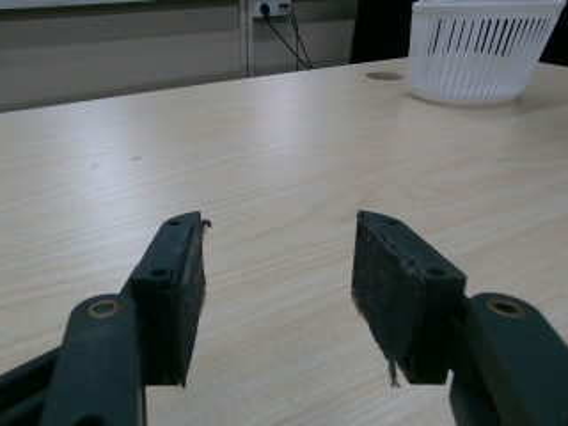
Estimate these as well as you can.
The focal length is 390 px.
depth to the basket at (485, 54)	17.8 inches
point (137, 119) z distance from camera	16.8 inches
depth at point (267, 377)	6.2 inches
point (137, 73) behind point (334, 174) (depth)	46.5 inches
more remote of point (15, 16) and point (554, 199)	Point (15, 16)
